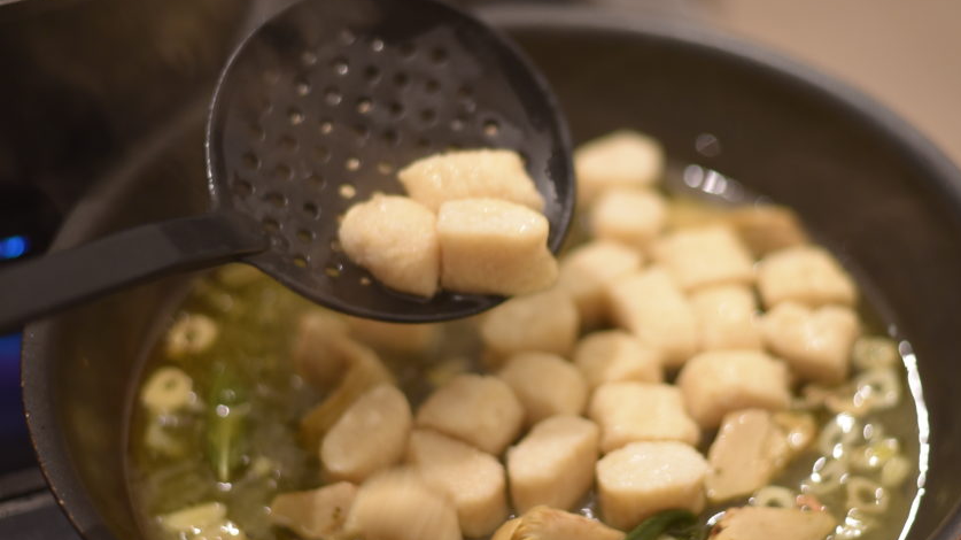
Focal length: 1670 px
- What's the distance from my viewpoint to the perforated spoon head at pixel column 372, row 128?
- 0.502 m.
